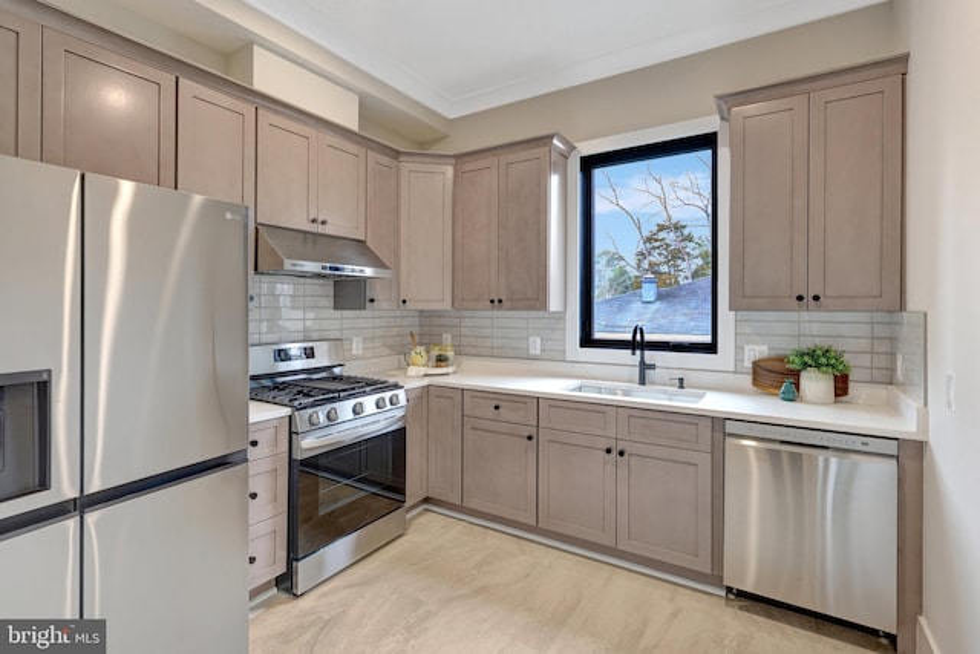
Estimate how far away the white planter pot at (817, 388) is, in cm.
242.4
